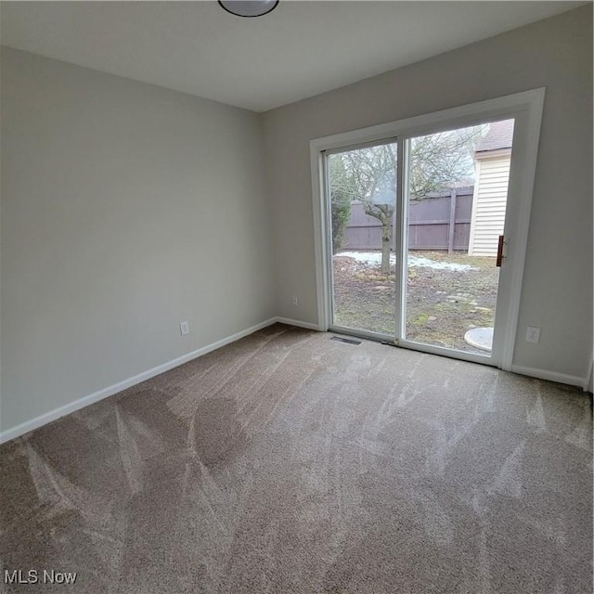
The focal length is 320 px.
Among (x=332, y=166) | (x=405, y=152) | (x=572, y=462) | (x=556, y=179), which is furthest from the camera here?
(x=332, y=166)

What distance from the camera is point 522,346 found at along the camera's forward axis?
96.6 inches

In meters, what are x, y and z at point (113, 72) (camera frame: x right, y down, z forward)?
(-1.30, -1.59, 2.26)

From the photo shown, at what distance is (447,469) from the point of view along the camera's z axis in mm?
1668

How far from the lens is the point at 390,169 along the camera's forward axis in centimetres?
283

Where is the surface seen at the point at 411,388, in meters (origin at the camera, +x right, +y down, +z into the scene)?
(0.86, 0.69, 2.40)

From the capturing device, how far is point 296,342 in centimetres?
338

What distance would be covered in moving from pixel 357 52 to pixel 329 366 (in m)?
2.37

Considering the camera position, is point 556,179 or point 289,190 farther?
point 289,190

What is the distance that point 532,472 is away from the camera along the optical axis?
1.61 meters

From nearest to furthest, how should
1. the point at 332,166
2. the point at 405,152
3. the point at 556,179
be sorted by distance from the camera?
the point at 556,179 → the point at 405,152 → the point at 332,166

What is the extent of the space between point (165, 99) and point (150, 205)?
33.9 inches

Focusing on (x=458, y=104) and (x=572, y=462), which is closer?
(x=572, y=462)

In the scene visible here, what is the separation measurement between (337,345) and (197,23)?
8.69ft

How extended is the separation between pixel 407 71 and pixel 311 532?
3060 millimetres

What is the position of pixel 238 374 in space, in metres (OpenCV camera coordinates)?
(-0.50, 0.67, 2.77)

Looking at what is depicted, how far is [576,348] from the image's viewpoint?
223cm

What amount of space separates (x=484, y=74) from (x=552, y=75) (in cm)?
40

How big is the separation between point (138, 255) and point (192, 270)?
521mm

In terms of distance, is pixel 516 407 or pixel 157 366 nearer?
pixel 516 407

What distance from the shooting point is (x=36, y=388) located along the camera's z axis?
214 cm

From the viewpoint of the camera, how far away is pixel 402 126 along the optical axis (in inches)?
102

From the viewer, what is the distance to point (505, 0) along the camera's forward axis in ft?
5.68
